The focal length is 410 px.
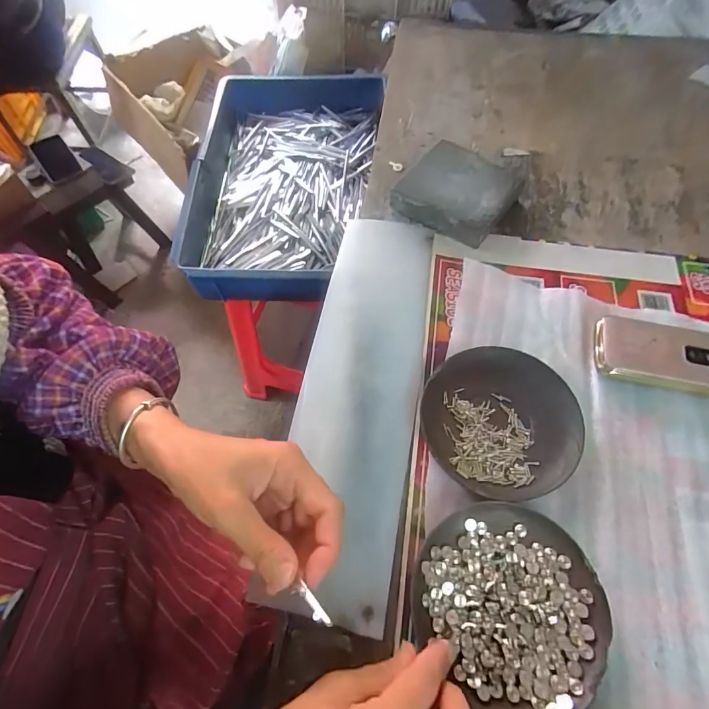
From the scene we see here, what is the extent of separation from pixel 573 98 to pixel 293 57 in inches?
19.15

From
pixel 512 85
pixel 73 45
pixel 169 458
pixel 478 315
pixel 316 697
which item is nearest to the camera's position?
pixel 316 697

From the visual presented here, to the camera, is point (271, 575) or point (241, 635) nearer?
point (271, 575)

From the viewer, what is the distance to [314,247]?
1.887 ft

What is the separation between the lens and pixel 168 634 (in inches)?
11.48

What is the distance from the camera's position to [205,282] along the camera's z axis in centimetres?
51.3

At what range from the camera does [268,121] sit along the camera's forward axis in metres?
0.702

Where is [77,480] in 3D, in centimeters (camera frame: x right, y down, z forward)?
(-23.2, 10.5, 34.3)

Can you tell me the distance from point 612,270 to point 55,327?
1.576 feet

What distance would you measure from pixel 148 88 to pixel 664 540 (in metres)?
1.309

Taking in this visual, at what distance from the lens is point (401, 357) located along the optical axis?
1.130 feet

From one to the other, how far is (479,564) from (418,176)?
1.154ft

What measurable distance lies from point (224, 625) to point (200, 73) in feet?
3.947

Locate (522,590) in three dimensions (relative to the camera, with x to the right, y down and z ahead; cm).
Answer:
(10.7, 15.0, 26.1)

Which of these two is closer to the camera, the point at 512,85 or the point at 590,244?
the point at 590,244

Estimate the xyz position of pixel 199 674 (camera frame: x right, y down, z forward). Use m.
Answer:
(-0.106, 0.218, 0.279)

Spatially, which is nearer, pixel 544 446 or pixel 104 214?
pixel 544 446

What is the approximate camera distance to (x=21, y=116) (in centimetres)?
131.7

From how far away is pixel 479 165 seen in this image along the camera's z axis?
16.88 inches

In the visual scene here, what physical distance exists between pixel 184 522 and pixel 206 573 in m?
0.049

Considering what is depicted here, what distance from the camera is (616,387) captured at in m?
0.334

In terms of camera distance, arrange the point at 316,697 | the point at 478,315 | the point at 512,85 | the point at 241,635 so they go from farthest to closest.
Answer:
1. the point at 512,85
2. the point at 478,315
3. the point at 241,635
4. the point at 316,697

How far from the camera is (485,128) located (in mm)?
510
